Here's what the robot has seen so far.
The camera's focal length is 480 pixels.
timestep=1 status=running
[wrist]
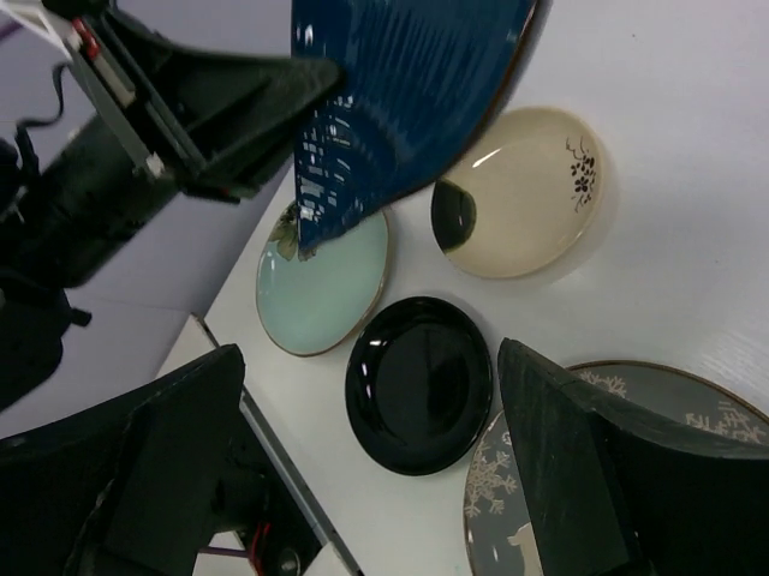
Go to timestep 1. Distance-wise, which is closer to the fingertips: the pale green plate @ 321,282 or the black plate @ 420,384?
The black plate.
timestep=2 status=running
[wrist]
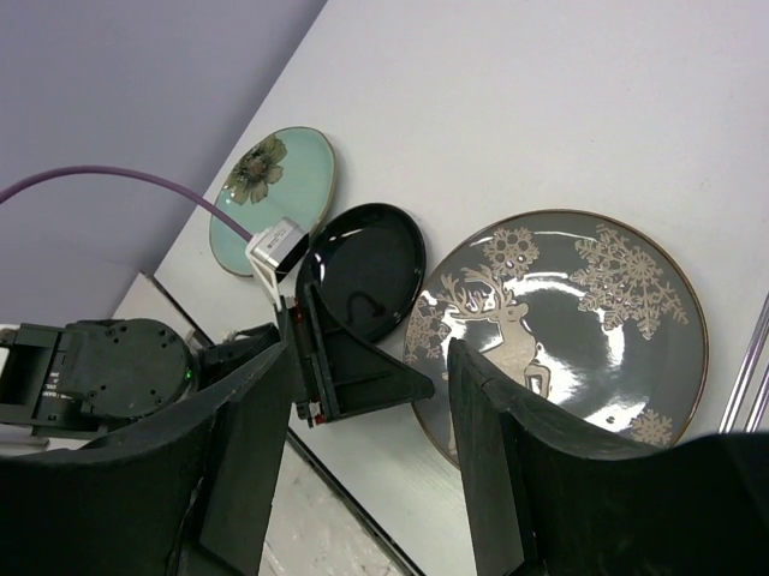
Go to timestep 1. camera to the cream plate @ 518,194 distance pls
Roughly 40.0 centimetres.
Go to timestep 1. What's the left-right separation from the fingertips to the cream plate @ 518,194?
11.7 centimetres to the right.
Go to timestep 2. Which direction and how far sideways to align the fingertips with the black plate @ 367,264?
1.3 centimetres to the left.
